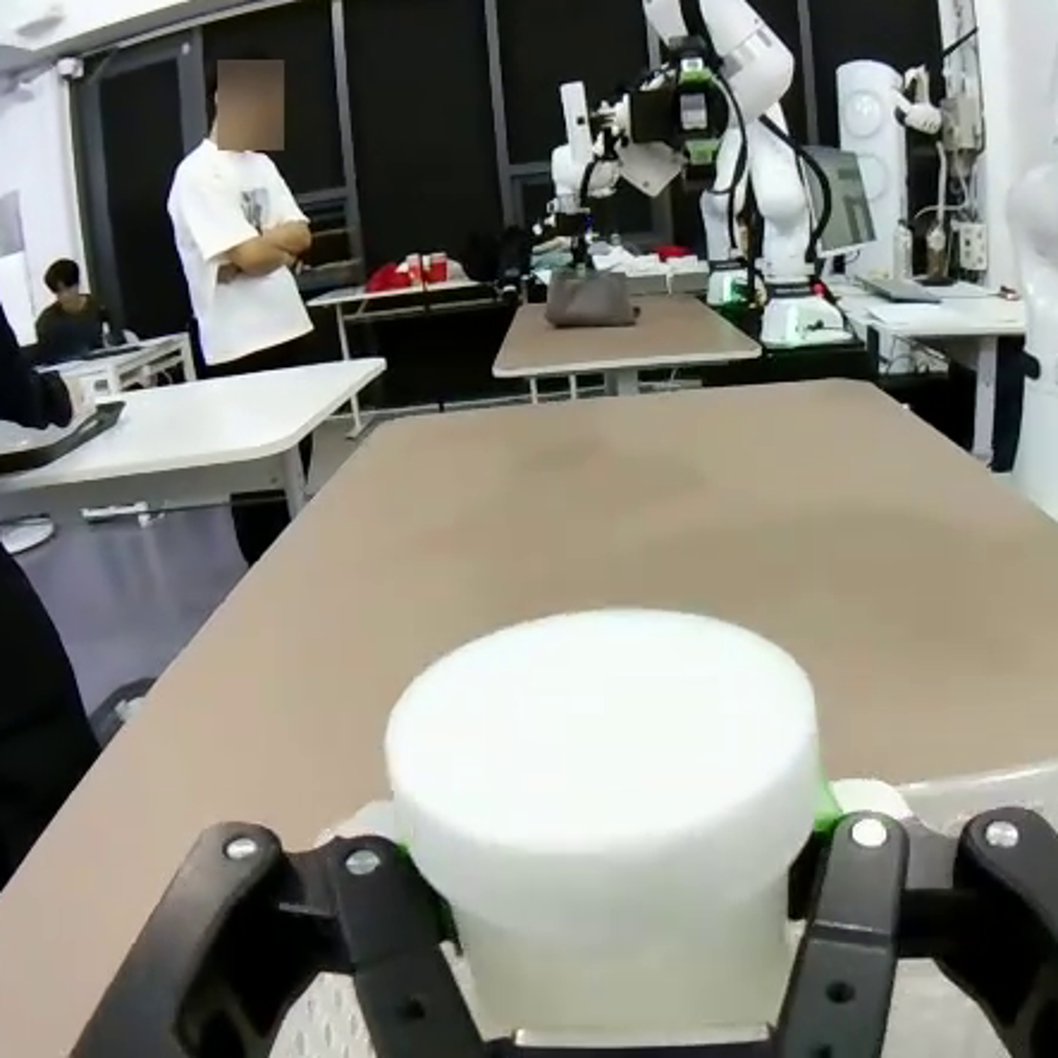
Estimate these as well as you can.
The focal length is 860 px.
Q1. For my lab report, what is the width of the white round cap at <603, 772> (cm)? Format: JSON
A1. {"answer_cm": 5.0}

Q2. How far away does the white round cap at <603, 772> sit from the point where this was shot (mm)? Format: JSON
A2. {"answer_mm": 94}

